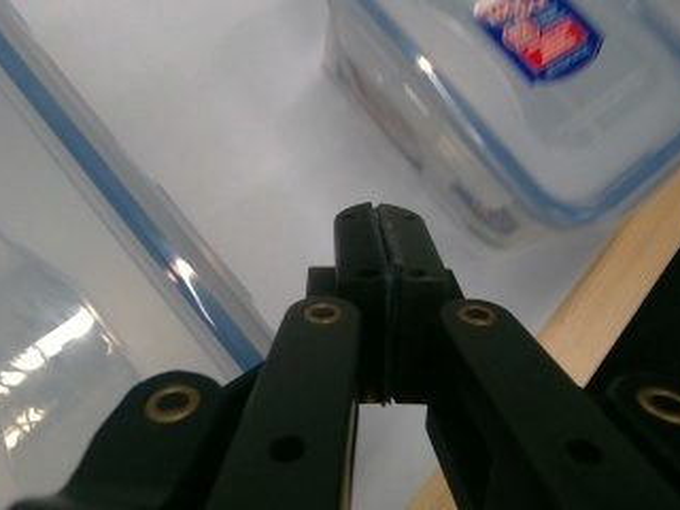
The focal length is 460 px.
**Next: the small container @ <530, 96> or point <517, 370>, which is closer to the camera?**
point <517, 370>

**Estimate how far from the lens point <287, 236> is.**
16.9 cm

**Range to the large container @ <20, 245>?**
15.4 cm

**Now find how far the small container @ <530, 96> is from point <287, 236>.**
9.2 cm

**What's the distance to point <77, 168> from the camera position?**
16.5 cm

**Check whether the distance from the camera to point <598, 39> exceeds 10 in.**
no

